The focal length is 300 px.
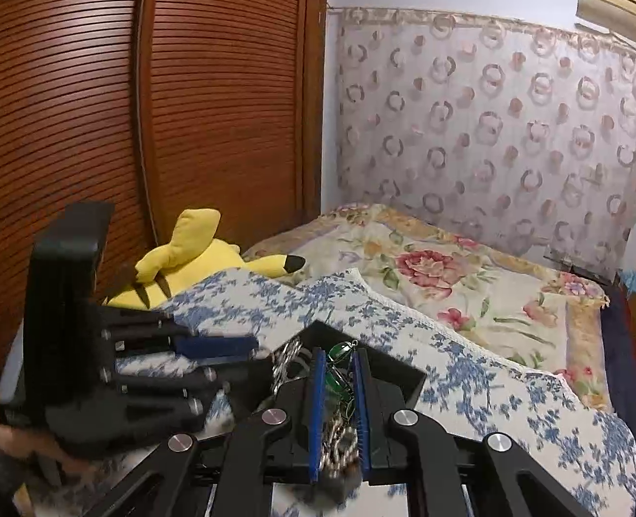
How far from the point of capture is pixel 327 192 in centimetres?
244.5

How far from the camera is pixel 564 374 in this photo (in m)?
0.563

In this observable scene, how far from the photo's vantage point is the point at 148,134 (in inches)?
28.39

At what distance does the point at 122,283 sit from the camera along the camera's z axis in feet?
1.855

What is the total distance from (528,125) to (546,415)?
72.26 inches

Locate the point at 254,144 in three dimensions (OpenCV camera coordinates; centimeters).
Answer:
(-24.4, -43.8, 108.7)

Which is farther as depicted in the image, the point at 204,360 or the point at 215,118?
the point at 215,118

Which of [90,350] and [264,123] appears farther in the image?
[264,123]

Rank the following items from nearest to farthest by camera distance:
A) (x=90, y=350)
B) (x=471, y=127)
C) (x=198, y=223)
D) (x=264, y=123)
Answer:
(x=90, y=350) → (x=198, y=223) → (x=264, y=123) → (x=471, y=127)

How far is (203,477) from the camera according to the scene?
6.1 centimetres

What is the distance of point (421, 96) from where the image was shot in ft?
5.648

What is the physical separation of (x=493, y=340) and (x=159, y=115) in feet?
3.780

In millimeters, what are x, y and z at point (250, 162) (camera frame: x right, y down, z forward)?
(-260, -367, 1102)

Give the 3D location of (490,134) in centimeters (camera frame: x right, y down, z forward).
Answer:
(105.3, -80.2, 156.6)

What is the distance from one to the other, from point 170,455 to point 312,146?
1559 millimetres

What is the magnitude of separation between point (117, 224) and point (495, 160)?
196.7cm

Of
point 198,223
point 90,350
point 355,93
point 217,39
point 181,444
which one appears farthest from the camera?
point 355,93

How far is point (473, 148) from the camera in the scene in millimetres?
1666

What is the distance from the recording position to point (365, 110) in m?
1.981

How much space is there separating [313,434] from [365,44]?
2.333 metres

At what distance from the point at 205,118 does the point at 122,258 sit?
0.508 meters

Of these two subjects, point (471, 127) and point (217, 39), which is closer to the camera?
point (217, 39)

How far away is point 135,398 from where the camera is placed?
12.1cm
